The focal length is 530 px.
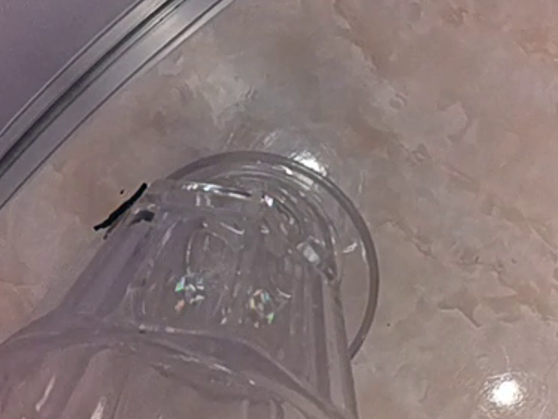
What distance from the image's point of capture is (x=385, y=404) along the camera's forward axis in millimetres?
263

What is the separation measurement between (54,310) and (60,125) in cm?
9.1

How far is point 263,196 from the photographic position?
0.249 meters

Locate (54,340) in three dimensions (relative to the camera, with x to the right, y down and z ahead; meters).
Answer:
(-0.115, 0.065, 0.246)

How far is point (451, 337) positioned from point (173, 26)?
0.214 metres

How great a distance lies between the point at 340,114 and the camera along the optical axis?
0.250m

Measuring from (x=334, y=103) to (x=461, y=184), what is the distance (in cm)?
7.7

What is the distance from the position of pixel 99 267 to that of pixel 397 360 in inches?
6.19

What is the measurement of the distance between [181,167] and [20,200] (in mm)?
84

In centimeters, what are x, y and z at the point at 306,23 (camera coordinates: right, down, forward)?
(1.2, -9.0, 24.6)

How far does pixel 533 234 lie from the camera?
0.860ft

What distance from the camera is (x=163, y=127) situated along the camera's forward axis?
0.244m

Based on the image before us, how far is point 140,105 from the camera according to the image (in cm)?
24.3

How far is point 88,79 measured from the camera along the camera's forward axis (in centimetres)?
25.2

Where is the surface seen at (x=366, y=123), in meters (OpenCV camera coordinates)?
(0.042, -0.042, 0.251)

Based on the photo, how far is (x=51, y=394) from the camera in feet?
0.812

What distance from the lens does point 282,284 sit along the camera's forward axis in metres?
0.251

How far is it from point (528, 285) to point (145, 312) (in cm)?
20.2
